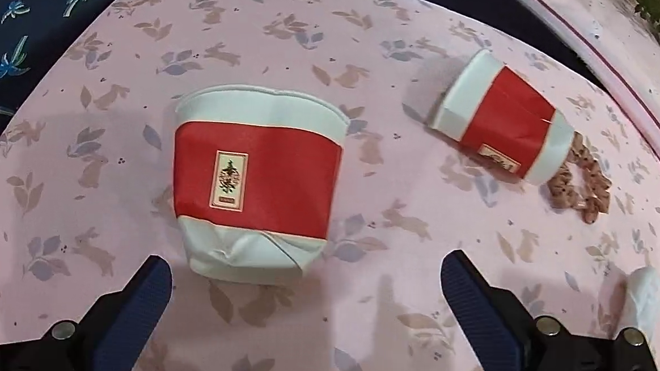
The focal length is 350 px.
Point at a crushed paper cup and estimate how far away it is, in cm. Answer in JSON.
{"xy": [256, 156], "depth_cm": 15.6}
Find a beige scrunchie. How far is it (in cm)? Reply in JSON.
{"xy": [565, 197], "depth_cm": 19.2}
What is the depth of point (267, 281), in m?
0.14
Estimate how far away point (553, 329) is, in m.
0.06
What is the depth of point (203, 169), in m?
0.15
